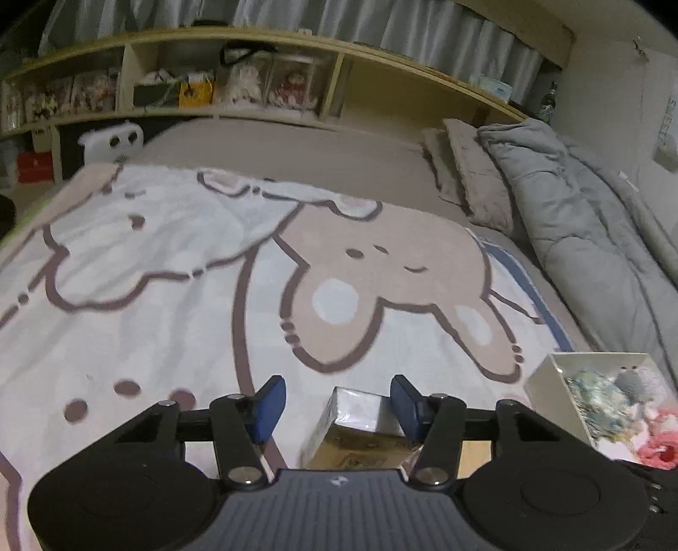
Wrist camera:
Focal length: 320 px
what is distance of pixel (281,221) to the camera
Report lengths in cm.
40.0 cm

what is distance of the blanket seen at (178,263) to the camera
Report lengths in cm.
29.2 cm

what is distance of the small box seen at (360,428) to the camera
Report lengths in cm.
12.4 cm

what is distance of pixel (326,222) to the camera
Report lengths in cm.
42.6 cm

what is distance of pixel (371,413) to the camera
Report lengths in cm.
13.0 cm

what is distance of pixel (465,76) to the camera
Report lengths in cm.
100.3 cm

